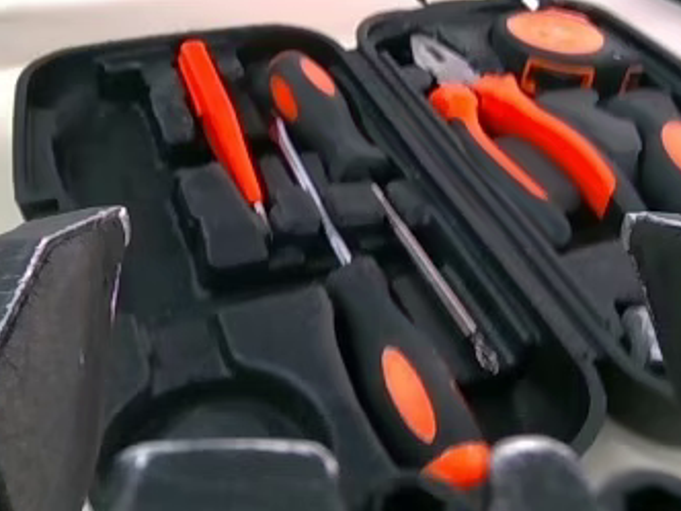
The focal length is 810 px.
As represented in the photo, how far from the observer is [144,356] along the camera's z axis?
8.88 inches

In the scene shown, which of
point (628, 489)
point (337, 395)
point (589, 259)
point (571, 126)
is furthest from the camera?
point (571, 126)

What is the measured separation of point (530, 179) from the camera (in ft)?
0.97

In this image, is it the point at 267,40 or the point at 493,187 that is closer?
the point at 493,187

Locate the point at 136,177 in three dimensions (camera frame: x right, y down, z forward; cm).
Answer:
(-7.9, -3.1, 31.1)

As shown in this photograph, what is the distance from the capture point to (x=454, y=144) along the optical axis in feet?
1.00

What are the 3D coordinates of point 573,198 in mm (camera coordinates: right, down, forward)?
(87, -22, 304)

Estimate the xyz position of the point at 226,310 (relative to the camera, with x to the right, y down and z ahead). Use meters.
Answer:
(-0.033, 0.016, 0.240)

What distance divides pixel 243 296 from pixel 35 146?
9.7cm

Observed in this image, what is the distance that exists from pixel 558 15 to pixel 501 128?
0.10m

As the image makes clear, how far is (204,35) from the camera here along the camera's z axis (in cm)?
35.7

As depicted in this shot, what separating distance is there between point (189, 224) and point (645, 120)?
193mm

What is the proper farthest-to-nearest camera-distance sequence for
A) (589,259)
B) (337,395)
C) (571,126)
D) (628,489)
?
(571,126) → (589,259) → (337,395) → (628,489)

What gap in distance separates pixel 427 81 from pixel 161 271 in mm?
151

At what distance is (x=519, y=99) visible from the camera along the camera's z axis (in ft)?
1.10

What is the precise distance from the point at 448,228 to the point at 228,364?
0.308 feet

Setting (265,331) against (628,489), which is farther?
(265,331)

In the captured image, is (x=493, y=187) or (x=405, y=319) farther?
(x=493, y=187)

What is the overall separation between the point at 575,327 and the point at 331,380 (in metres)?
0.08

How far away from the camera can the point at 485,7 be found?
403 mm

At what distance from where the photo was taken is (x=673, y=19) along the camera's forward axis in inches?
19.17

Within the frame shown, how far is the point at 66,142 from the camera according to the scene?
1.039ft

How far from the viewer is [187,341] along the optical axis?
0.24 m
